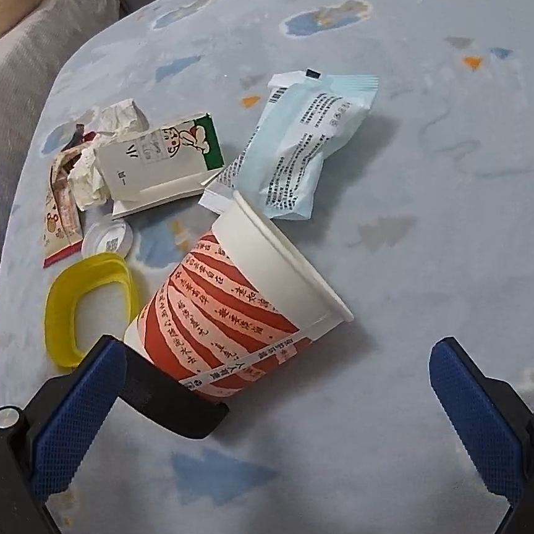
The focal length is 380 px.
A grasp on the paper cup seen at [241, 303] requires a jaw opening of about 56 millimeters.
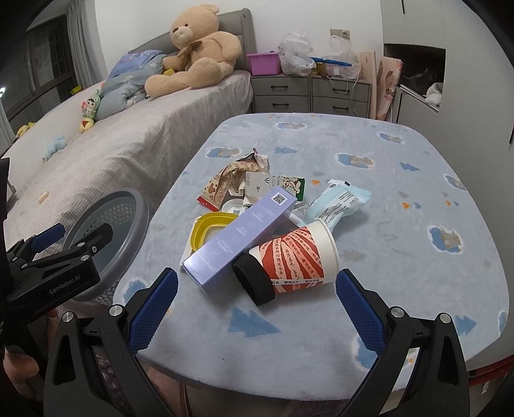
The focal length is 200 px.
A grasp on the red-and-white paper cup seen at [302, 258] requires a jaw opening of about 68 millimeters.
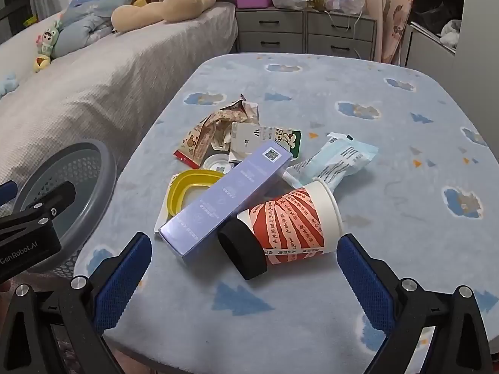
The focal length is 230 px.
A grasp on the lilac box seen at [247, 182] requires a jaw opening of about 33 millimeters.
